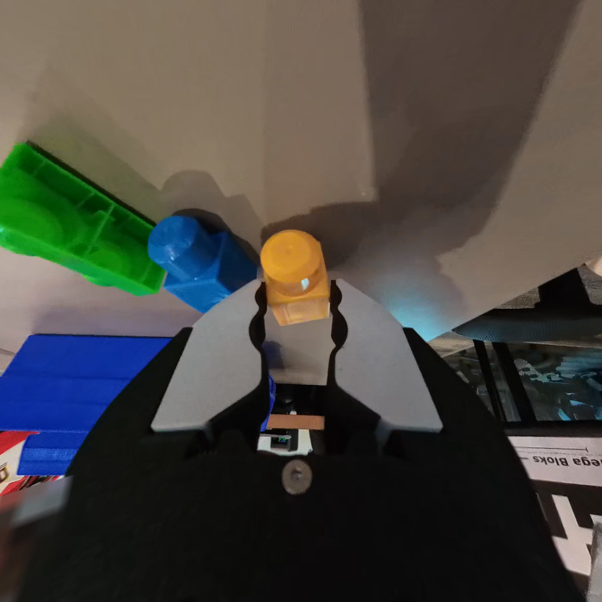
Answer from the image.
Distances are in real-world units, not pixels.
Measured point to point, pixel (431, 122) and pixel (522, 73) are 2.3 cm apart.
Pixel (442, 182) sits 10.3 cm from the camera.
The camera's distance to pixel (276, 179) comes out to 10.4 cm.
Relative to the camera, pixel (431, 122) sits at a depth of 8.3 cm.
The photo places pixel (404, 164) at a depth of 9.7 cm.
